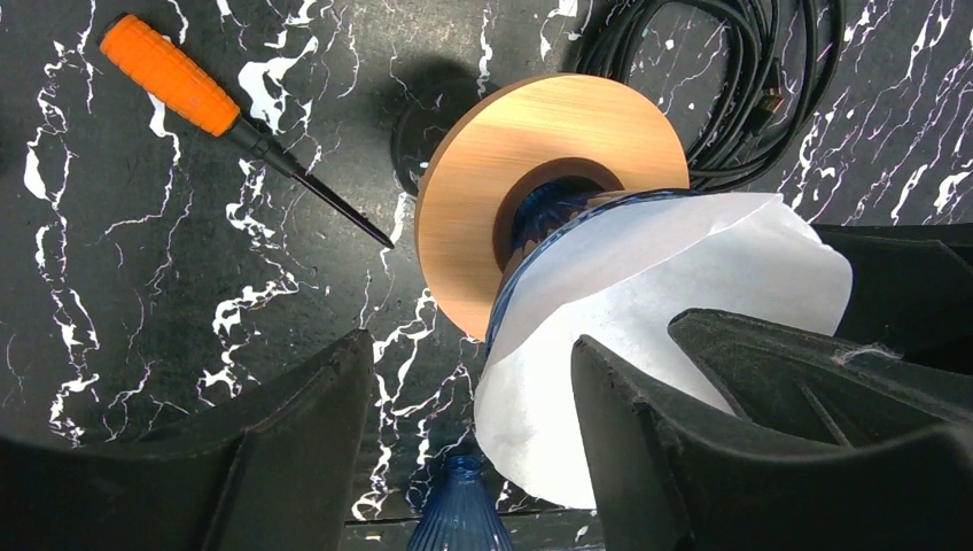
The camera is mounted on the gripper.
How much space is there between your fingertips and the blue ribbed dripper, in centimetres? 32.7 cm
